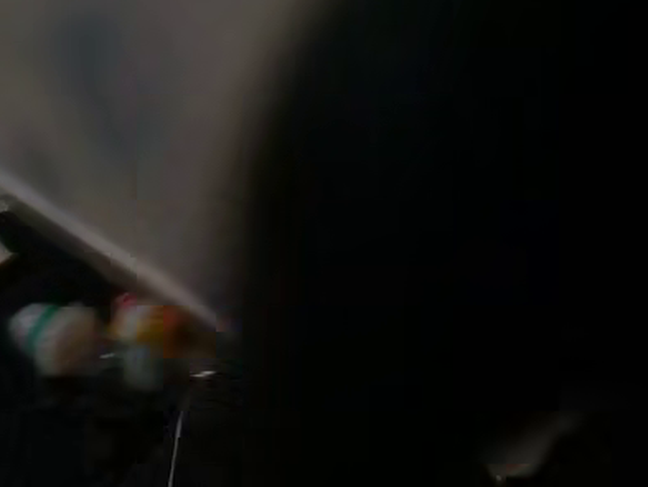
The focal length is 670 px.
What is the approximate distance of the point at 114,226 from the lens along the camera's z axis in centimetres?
71.9

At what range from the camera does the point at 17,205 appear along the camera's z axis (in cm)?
87.6

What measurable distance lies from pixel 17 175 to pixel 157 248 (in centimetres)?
26.5

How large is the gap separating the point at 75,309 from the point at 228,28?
1.635 ft

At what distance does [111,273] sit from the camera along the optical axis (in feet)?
2.67

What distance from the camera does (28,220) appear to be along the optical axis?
88.4cm

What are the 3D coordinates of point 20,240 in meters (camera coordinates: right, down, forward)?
(-0.424, -0.005, 0.890)

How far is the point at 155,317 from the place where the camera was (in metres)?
0.75

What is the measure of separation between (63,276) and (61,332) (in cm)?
13.6

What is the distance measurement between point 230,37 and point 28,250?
62.9cm

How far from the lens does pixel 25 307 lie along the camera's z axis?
0.77m

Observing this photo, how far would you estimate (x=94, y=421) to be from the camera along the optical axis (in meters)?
0.69

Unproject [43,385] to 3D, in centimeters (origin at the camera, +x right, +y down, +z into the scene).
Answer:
(-33.0, 16.7, 74.6)

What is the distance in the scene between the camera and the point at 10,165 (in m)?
0.80

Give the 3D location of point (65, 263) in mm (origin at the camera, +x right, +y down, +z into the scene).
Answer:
(-347, 26, 860)

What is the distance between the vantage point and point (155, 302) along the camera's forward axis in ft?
2.51
